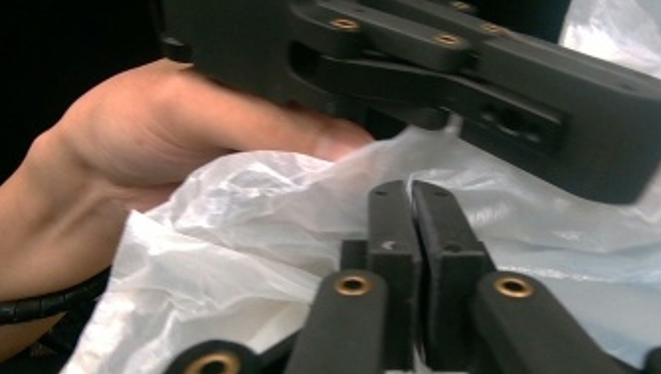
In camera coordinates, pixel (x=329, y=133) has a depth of 0.109 m.
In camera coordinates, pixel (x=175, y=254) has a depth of 0.115 m.
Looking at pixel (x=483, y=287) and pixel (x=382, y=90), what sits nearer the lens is pixel (x=483, y=287).
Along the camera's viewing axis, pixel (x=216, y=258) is 0.116 m out.
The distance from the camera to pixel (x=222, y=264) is 0.116 m.
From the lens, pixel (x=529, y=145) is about 0.088 m away.
